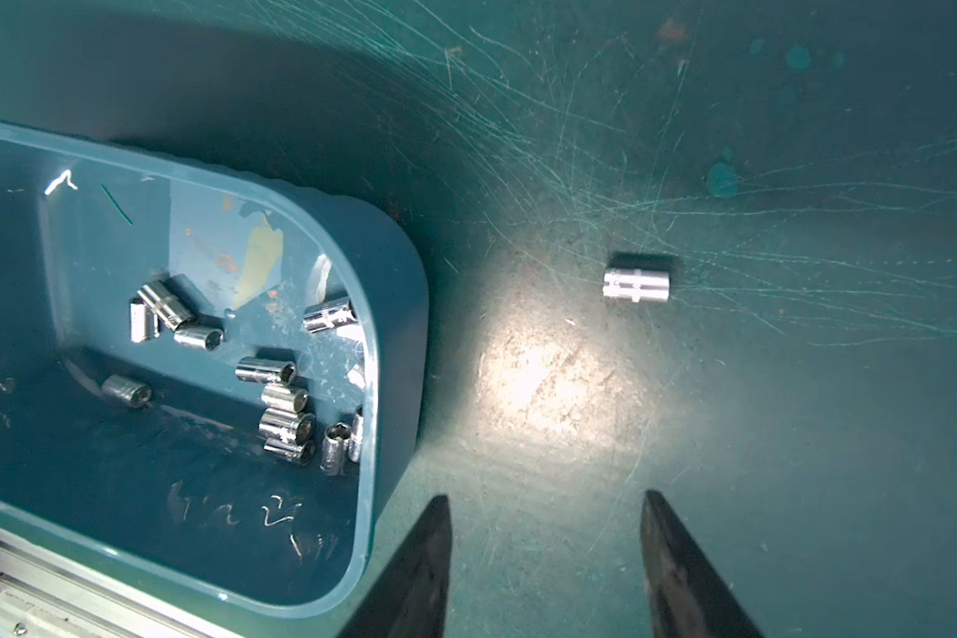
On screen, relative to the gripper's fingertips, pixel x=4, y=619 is lower.
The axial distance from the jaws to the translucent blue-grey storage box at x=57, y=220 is 160 millimetres.
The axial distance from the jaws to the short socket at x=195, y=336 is 128 millimetres.
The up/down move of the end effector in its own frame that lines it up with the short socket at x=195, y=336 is 32 millimetres down.
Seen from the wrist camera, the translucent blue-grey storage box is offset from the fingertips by 263 millimetres left.
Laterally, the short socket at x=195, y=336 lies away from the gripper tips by 182 millimetres left.
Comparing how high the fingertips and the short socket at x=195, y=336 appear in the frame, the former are lower.
